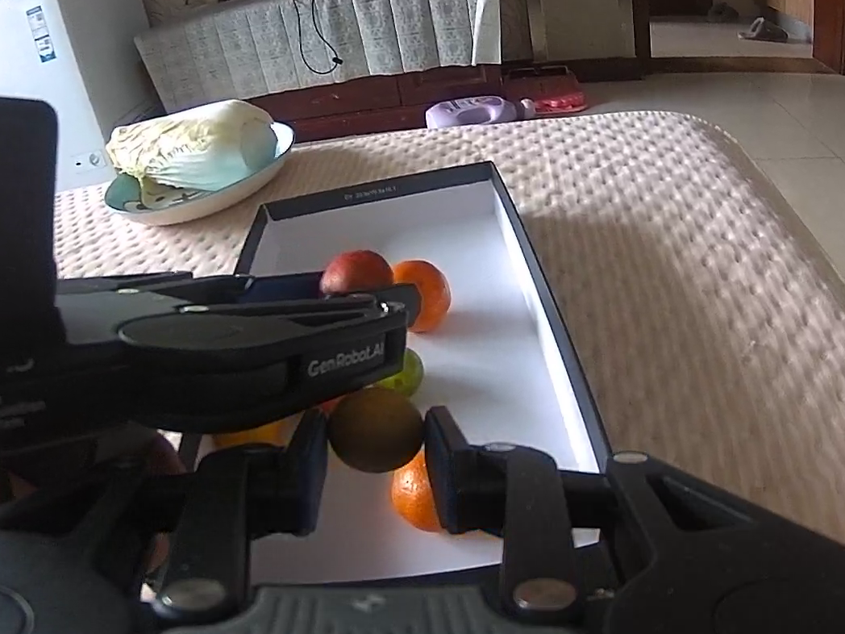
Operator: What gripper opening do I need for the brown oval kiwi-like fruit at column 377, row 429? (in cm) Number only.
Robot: 2.0
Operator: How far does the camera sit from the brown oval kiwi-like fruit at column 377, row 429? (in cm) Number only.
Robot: 12.8
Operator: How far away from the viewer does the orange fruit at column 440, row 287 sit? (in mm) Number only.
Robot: 327
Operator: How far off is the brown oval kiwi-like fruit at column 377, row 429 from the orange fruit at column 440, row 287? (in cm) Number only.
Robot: 20.4
